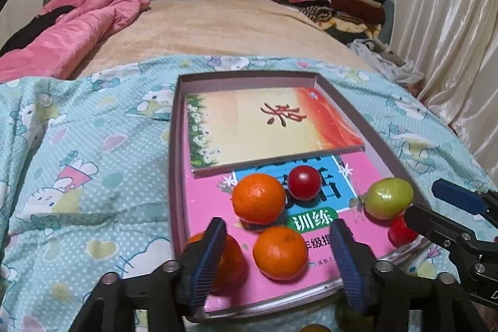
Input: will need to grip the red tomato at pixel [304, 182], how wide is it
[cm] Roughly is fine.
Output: 3
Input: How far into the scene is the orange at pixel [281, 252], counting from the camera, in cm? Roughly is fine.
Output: 14
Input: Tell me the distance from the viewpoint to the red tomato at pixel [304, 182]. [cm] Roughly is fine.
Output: 19
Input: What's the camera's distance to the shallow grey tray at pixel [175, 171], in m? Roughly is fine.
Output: 0.18
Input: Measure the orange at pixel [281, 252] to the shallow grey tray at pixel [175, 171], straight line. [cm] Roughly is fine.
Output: 12
